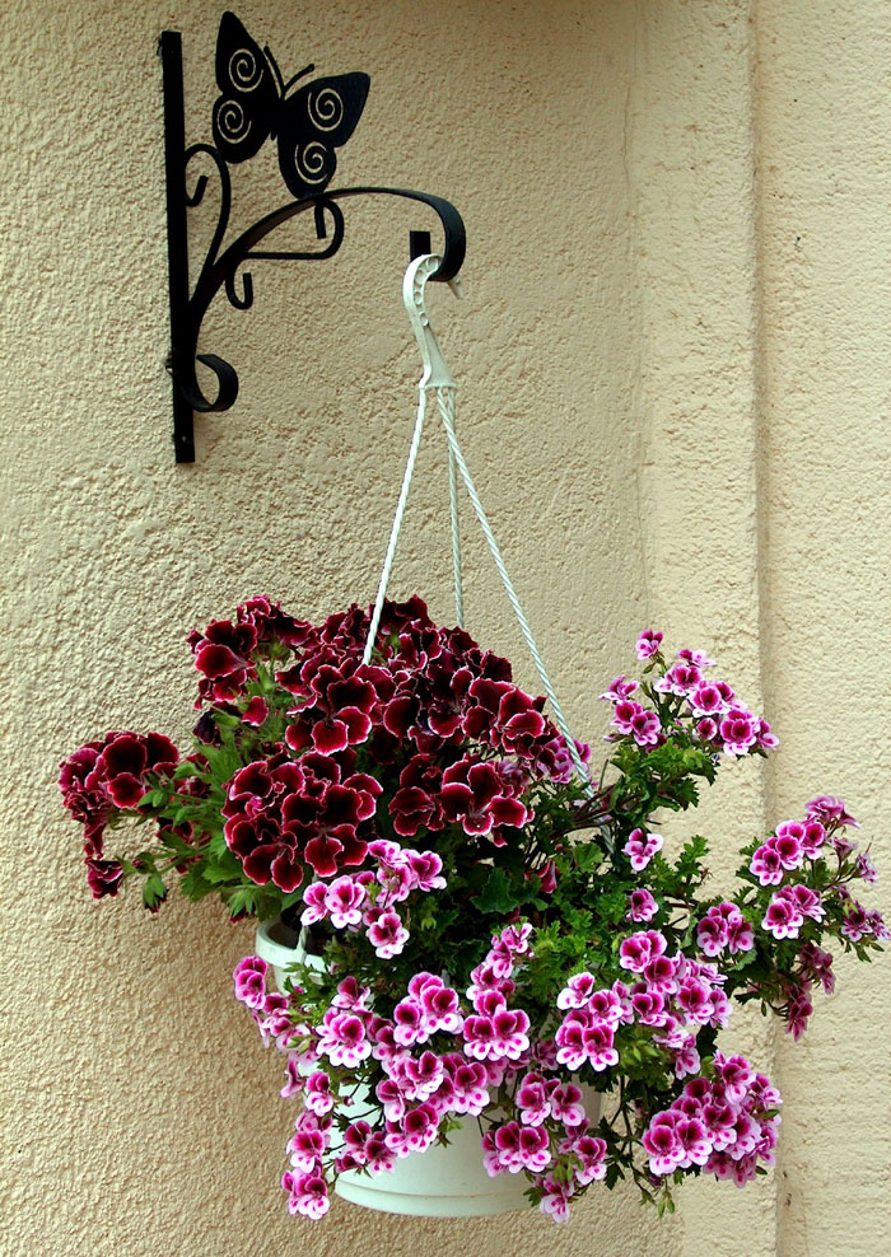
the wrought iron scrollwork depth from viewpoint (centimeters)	142
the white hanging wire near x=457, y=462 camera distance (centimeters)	139
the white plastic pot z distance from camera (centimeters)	129
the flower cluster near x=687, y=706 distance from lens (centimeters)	143
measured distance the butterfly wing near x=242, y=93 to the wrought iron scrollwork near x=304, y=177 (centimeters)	8
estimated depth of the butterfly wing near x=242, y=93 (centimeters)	143
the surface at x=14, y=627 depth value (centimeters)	142
